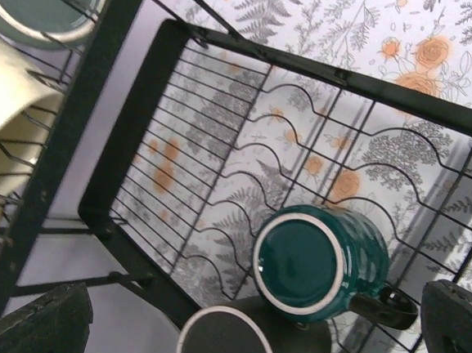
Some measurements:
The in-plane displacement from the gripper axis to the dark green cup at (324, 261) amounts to 48 mm to the right and 82 mm down.
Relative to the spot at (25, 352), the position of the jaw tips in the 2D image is higher.
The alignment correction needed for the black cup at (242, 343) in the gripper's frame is 6 mm to the left and 129 mm down.
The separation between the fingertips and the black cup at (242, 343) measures 160 mm.
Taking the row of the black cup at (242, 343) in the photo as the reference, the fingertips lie above it.
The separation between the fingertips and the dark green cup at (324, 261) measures 152 mm.
